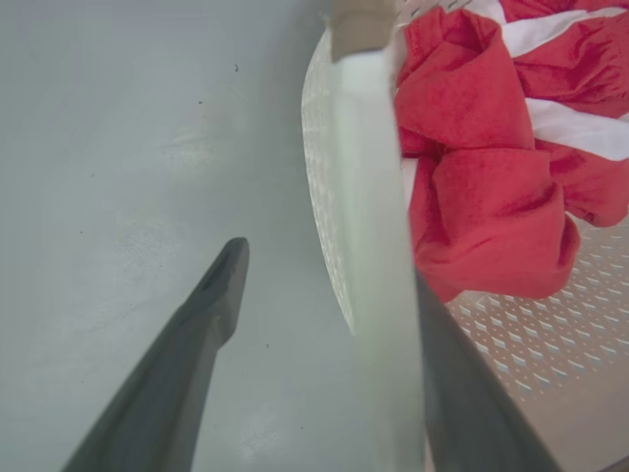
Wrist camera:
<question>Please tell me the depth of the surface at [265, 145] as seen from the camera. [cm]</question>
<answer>Roughly 22.0 cm.</answer>
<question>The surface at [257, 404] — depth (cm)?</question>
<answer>The surface at [257, 404] sits about 29.0 cm away.</answer>
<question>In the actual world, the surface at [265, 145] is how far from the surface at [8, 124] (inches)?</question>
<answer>Somewhere around 6.4 in.</answer>
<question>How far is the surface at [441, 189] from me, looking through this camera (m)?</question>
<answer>Roughly 0.174 m from the viewpoint.</answer>
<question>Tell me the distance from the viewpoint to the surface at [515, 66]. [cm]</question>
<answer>18.7 cm, roughly.</answer>
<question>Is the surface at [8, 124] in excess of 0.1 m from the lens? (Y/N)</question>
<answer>Y</answer>
